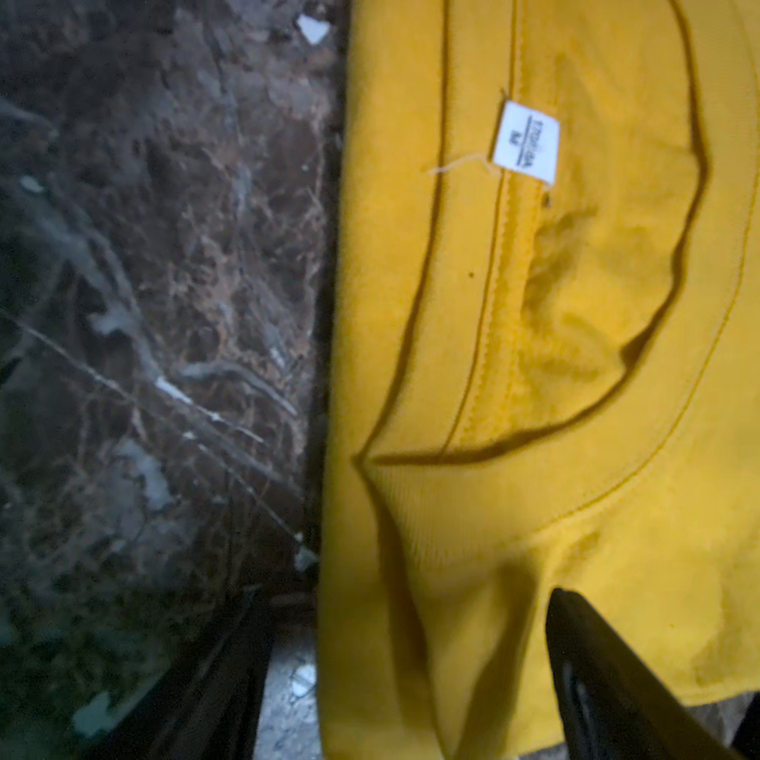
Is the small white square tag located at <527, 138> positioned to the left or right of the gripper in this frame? Going by the photo, right.
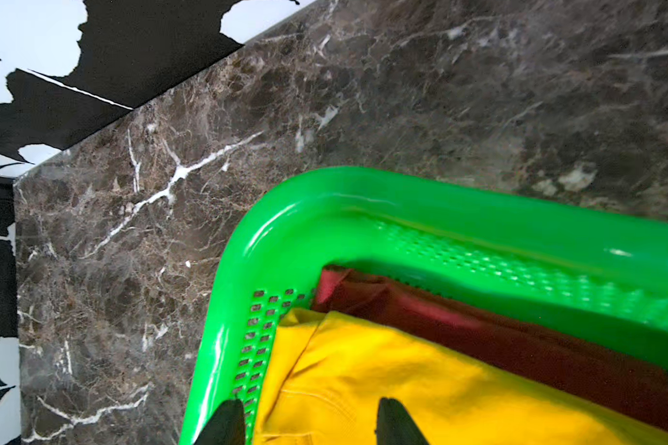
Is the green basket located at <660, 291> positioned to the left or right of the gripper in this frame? Going by the photo, right.
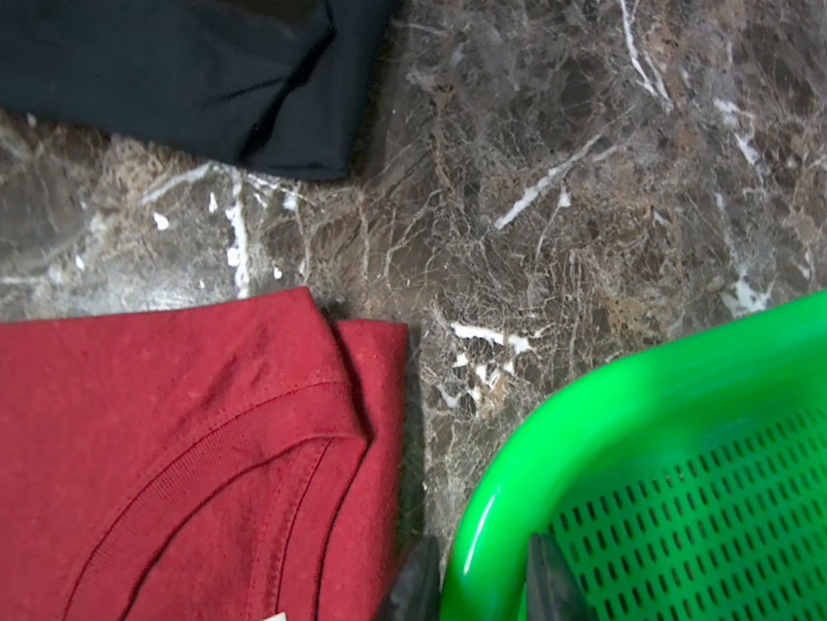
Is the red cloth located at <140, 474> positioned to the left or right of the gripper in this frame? Going by the photo, left.
